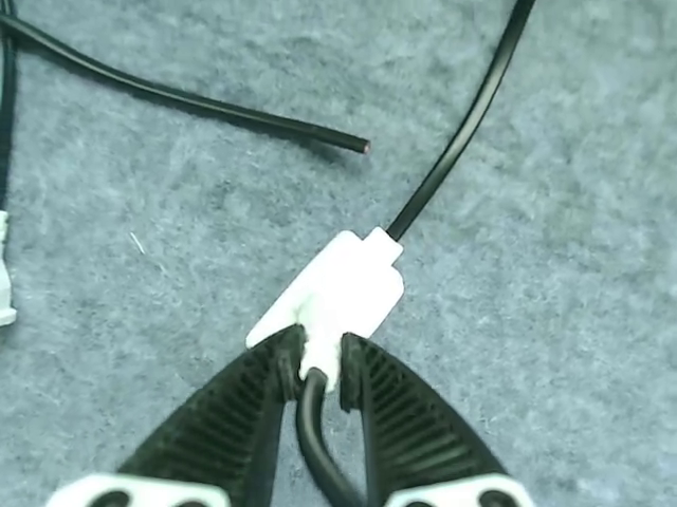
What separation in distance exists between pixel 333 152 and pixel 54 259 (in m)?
0.102

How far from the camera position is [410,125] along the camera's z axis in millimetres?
149

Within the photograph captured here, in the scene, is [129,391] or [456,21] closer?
[456,21]

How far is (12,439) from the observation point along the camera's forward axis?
7.04 inches

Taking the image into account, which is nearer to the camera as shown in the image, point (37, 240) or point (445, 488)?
point (445, 488)

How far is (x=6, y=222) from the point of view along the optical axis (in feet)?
0.530

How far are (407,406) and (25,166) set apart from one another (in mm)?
146

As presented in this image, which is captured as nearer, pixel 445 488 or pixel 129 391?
pixel 445 488

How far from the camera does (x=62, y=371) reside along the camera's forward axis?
0.172 meters

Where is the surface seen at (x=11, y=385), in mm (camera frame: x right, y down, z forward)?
(-124, 48, 174)

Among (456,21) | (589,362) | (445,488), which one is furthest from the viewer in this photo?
(589,362)

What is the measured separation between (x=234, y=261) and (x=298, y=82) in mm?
62

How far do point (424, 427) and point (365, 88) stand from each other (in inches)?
4.00

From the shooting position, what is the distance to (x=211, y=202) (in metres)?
0.157

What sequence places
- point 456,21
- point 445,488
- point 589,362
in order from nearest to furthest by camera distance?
1. point 445,488
2. point 456,21
3. point 589,362

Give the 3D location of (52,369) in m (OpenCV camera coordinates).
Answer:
(-0.107, 0.041, 0.172)

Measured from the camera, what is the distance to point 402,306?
0.530ft

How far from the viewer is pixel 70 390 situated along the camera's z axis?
0.174 m

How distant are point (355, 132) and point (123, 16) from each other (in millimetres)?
79

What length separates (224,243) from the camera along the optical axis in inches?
6.29

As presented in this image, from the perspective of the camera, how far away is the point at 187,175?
156 millimetres

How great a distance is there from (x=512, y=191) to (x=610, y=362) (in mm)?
68

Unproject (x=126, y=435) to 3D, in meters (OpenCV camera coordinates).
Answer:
(-0.082, 0.067, 0.176)
